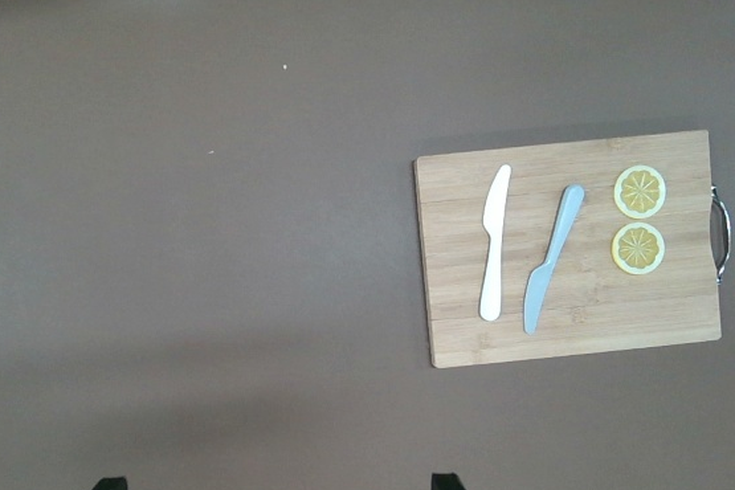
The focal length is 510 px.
Query: The cutting board — how wide is it in reality? A rough figure will do.
Result: Approximately 32 centimeters.
Query: How far does the camera sit from the cutting board? A rough figure will do.
Result: Close to 57 centimeters.
